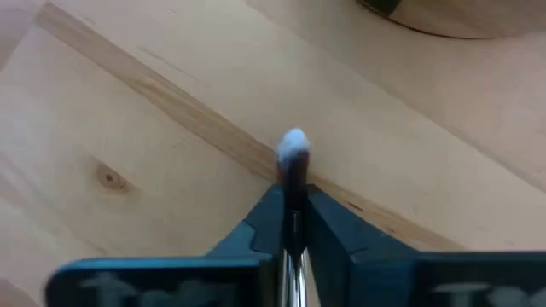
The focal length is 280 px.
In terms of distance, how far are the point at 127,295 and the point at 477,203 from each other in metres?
0.117

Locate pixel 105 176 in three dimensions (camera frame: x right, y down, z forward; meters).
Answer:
(-0.066, 0.010, 0.110)

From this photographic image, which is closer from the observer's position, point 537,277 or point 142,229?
point 537,277

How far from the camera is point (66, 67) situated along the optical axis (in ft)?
0.365

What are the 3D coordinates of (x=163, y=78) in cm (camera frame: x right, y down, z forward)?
(-4.3, -2.8, 10.9)

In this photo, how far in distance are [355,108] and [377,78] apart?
1.4 centimetres

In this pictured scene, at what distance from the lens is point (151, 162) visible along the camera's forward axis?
0.357ft

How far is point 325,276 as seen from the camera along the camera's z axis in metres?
0.077

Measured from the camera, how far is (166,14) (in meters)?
0.109

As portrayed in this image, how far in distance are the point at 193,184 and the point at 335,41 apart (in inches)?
3.07

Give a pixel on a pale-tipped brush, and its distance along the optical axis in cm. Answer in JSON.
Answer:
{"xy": [293, 149], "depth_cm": 10.2}

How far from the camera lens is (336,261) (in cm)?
6.8

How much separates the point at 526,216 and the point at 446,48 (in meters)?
0.069

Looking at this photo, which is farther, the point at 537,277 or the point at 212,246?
the point at 212,246

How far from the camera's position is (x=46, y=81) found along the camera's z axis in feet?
0.367

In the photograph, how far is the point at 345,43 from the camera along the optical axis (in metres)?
0.105

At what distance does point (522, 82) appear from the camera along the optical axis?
0.102 m
